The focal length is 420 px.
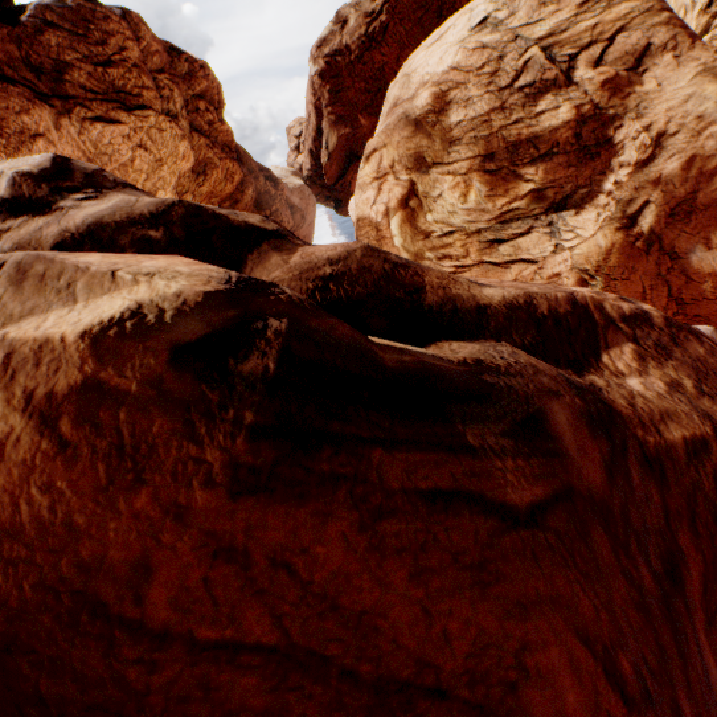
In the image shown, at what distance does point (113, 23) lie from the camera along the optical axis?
919 inches

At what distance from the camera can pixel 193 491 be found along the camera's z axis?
227 centimetres

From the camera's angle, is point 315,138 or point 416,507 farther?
point 315,138

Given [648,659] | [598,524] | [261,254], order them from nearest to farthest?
1. [648,659]
2. [598,524]
3. [261,254]

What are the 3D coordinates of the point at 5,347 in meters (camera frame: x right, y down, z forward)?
(-2.05, -0.07, 2.52)

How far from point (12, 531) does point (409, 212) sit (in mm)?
26988

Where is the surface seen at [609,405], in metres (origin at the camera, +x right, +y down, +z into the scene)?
(3.02, 0.56, 5.04)

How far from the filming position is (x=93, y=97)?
22720 millimetres

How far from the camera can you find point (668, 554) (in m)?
4.29

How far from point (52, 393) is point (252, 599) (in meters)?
1.58

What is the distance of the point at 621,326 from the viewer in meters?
6.69

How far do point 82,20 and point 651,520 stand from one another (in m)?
32.6

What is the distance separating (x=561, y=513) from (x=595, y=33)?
1217 inches

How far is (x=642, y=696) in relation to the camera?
304 centimetres

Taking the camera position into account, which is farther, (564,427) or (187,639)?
(564,427)

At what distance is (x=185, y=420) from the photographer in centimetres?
233

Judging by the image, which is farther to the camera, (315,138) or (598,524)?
(315,138)

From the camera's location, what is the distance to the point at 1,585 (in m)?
2.20

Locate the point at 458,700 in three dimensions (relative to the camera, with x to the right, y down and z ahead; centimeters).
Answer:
(57, 194, 245)

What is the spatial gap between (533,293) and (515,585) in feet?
16.3

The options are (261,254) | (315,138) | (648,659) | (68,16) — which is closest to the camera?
(648,659)

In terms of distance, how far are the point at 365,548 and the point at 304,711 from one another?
0.94m

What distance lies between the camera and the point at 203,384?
7.70 ft
